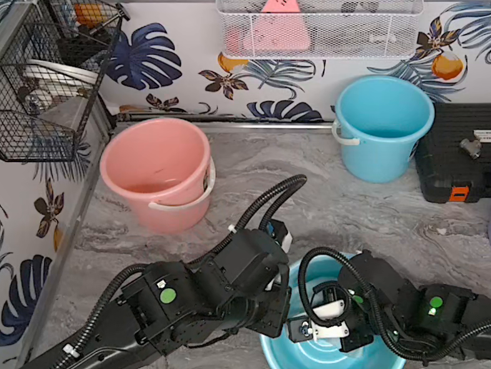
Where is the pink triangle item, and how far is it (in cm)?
(280, 21), 93.9 cm
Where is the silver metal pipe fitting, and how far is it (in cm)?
(473, 147), 107.7 cm
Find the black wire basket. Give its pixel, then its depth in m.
(33, 92), 0.846 m
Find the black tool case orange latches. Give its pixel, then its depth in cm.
(460, 156), 108.2 cm
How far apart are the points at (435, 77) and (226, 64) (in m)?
0.513
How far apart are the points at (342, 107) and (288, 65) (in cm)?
19.2
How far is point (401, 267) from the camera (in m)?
0.990
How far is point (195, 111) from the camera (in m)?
1.293
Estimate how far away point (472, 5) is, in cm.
98.5
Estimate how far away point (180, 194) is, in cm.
88.7
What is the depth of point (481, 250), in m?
1.014
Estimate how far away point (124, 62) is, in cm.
112.8
